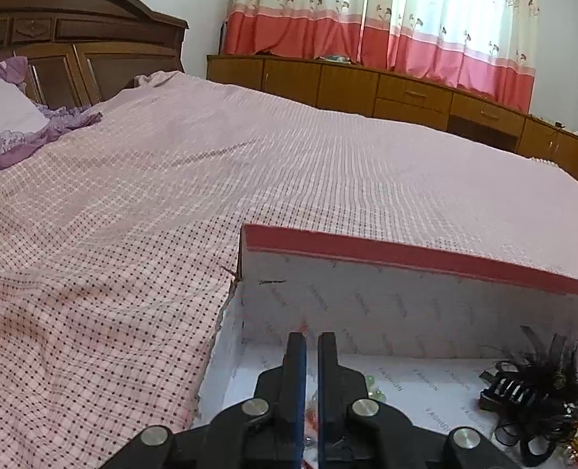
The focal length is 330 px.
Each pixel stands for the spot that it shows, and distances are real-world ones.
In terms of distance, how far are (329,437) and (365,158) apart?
0.606m

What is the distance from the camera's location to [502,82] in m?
1.940

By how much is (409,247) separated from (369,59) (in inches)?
90.90

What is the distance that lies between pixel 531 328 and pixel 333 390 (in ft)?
0.625

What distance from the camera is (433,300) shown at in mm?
181

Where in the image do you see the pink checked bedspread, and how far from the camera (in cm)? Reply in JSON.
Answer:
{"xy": [158, 223], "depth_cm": 31.6}

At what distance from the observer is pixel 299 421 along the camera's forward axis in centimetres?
7.3

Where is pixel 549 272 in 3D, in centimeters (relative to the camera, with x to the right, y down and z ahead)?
(17.3, 2.1, 16.3)

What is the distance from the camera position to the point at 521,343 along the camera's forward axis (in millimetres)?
181

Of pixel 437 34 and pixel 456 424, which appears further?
pixel 437 34

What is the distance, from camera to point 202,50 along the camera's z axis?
1.846m

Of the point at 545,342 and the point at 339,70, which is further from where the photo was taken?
the point at 339,70

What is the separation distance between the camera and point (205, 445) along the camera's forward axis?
6.0cm

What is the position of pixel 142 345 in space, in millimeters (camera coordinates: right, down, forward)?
(-95, 69, 184)

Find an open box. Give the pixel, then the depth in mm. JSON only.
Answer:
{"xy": [400, 307], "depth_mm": 186}

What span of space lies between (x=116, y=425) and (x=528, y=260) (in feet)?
1.464

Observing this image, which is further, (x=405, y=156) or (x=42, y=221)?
(x=405, y=156)

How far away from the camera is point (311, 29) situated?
1.975 meters

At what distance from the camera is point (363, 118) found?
1037 millimetres
